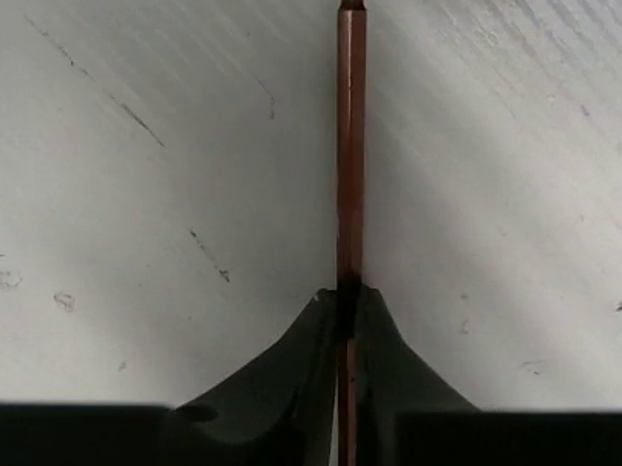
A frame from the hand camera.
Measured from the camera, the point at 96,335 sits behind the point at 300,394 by 76 millimetres.
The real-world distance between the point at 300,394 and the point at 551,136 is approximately 84 millimetres.
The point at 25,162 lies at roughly 146 millimetres from the camera.
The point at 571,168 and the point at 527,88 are 21 millimetres apart.
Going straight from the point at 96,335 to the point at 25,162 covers 47 millimetres.
